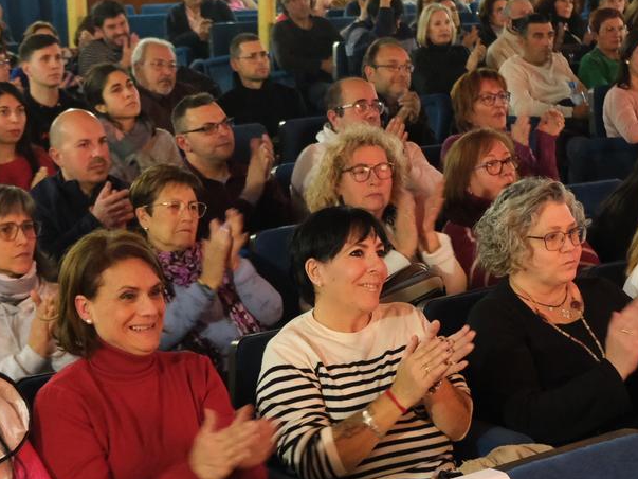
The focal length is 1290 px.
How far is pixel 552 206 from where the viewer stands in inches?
109

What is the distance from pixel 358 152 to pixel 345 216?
86 centimetres

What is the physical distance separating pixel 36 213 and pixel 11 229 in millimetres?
873

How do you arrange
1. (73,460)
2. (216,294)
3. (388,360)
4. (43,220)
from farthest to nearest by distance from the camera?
1. (43,220)
2. (216,294)
3. (388,360)
4. (73,460)

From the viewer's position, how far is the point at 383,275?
2611 mm

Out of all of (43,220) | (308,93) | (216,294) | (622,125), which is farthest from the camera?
(308,93)

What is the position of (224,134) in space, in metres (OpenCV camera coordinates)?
(-0.30, -0.34, 4.14)

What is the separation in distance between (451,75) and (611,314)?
13.9ft

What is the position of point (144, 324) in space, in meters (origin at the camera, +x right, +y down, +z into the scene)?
(-0.32, 0.15, 2.31)

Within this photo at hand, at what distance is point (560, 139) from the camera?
19.9 ft

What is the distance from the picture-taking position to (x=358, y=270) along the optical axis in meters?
2.57

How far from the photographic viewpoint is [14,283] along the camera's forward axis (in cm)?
292

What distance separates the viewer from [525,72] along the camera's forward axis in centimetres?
632

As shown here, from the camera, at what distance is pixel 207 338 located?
3.15m

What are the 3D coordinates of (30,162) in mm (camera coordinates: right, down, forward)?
(-1017, -270, 4521)

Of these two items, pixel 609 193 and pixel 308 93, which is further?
pixel 308 93

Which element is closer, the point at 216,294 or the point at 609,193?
the point at 216,294

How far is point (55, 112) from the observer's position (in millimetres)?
5333

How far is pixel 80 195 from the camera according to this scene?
3841mm

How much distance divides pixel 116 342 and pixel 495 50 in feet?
16.9

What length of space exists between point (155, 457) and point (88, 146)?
5.83ft

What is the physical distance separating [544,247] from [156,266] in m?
0.85
